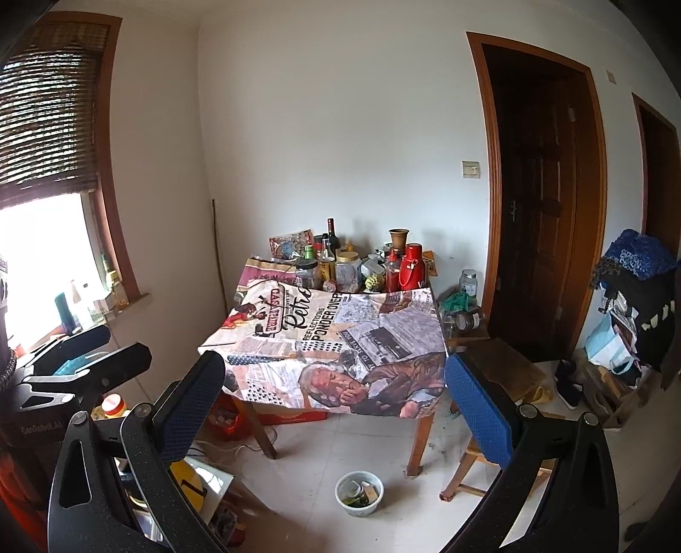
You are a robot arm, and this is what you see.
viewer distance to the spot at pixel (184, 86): 1.01 m
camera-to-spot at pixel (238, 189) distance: 1.36 m
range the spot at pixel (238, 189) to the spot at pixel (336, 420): 1.41 m
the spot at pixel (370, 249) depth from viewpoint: 1.34 m
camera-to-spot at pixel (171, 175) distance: 1.09 m
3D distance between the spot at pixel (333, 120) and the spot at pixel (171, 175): 0.87 m
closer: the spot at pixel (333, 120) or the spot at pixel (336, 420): the spot at pixel (333, 120)
